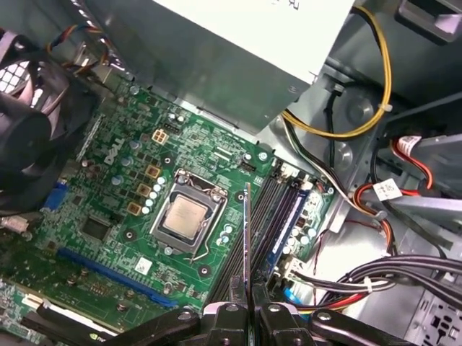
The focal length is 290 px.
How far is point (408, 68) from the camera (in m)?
0.231
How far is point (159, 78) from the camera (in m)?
0.240
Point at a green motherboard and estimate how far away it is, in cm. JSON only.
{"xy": [159, 166], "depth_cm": 26.1}
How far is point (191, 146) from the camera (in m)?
0.264
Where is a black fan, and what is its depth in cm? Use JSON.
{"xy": [42, 135], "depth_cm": 16.5}
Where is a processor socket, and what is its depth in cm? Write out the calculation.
Location: (195, 203)
Opposite edges: (173, 249), (204, 180)
Size in the image = sqrt((204 - 173)**2 + (249 - 180)**2) = 76 px
Physical size ~ 6.8 cm
Depth = focal length * physical size / size in the image = 290 * 6.8 / 76 = 25.9 cm
